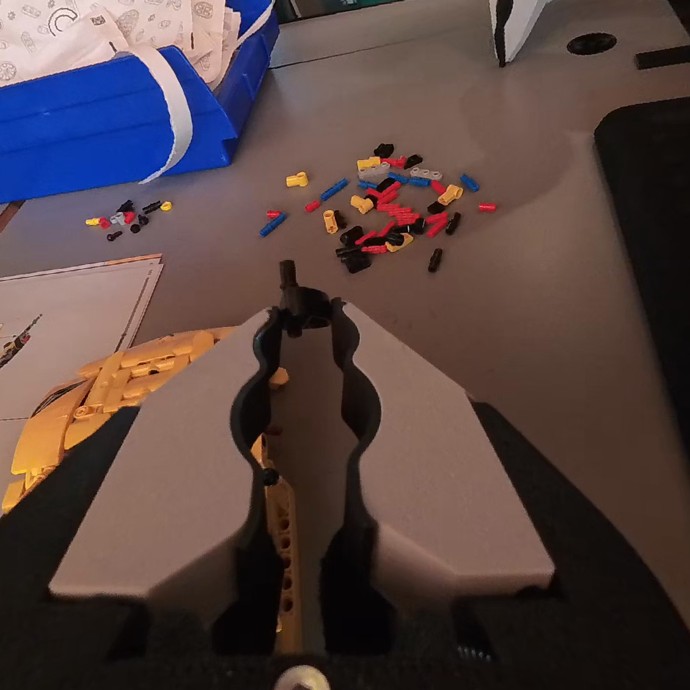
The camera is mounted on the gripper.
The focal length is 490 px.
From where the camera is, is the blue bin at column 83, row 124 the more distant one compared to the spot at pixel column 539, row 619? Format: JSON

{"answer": true}

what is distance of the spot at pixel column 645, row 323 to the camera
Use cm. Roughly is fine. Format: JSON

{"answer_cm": 25}

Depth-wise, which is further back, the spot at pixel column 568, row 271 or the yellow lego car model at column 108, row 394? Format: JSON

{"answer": "spot at pixel column 568, row 271"}

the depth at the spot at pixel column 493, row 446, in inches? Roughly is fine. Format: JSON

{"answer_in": 3}

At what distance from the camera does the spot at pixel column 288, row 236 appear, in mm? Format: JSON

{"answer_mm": 345}

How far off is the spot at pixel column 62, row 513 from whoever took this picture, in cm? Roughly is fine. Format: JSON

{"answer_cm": 7}

